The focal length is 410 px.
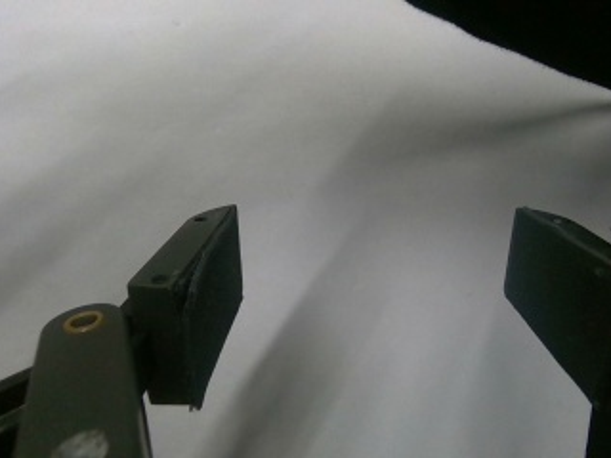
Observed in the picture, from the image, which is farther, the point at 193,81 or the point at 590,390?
the point at 193,81

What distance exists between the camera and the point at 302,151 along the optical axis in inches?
7.49

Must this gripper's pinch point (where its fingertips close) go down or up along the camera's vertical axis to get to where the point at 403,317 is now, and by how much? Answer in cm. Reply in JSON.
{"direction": "down", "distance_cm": 2.6}

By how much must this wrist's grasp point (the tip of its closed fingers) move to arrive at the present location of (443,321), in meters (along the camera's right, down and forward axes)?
(0.034, 0.028, 0.039)

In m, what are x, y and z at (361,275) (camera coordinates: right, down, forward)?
(0.022, 0.018, 0.158)

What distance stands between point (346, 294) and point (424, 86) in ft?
0.451

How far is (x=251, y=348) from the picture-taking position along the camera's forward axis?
0.139m

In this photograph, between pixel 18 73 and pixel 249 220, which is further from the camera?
pixel 18 73

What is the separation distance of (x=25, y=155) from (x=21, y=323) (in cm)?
7.5

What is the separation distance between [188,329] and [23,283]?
0.103 meters

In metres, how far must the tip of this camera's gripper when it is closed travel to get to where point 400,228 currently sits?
0.064

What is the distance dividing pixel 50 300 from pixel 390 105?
0.172m

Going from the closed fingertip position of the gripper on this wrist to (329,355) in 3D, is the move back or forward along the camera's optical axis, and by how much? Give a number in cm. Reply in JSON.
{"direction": "forward", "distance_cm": 2.8}

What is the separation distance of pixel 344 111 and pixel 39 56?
0.151 m

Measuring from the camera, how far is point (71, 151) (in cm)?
17.7

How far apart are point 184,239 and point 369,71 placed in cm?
17.9

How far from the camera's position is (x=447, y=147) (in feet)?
0.661

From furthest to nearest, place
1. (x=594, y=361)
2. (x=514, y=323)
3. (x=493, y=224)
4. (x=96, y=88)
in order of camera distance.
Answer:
(x=96, y=88)
(x=493, y=224)
(x=514, y=323)
(x=594, y=361)

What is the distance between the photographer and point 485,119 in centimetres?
21.6

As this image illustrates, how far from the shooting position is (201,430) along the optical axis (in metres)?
0.124

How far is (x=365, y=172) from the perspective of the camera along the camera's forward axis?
0.187m

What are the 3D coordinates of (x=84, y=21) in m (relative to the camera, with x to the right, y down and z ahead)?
(-0.117, -0.111, 0.226)

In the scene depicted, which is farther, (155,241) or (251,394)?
(155,241)

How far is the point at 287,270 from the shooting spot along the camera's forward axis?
156 mm

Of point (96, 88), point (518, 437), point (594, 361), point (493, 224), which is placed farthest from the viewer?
point (96, 88)

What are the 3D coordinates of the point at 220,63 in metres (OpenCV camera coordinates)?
(-0.044, -0.086, 0.218)

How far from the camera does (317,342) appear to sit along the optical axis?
142 mm
